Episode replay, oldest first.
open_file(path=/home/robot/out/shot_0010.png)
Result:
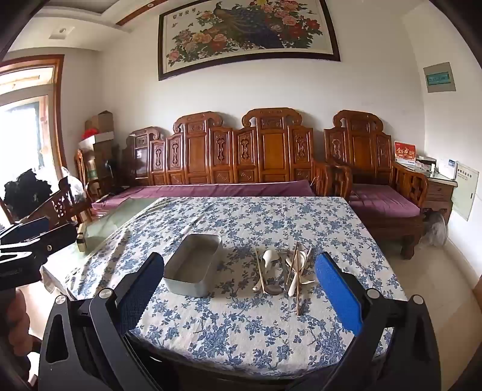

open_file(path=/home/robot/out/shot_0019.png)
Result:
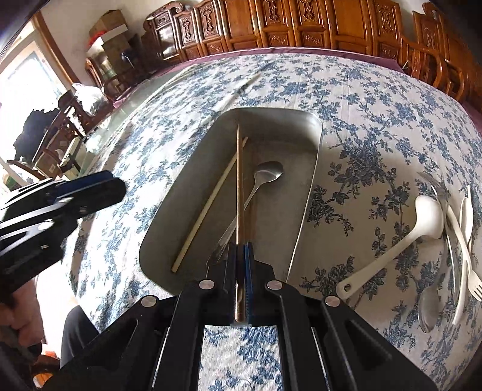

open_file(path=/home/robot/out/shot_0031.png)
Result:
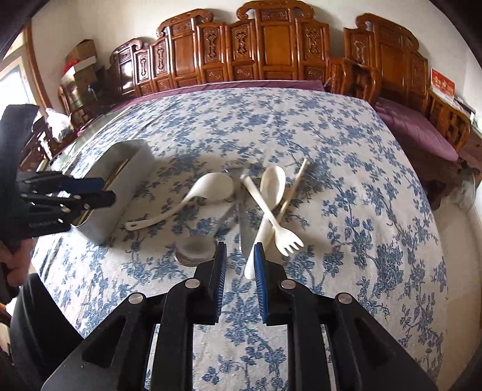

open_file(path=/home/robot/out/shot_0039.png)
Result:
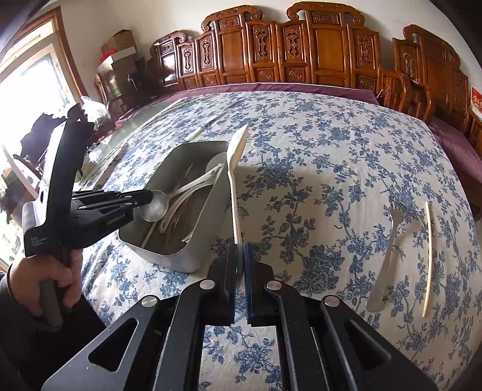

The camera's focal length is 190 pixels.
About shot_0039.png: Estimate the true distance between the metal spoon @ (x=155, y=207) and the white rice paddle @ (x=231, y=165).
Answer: 5.2 in
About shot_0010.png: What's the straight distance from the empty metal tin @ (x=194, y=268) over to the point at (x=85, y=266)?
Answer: 17.4 in
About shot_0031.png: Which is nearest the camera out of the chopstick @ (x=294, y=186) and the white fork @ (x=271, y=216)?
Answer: The white fork
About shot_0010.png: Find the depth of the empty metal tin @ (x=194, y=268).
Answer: 19.8 in
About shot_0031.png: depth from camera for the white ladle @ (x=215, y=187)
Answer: 9.8 in
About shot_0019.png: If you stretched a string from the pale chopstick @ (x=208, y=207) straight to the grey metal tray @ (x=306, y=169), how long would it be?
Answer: 4.7 in
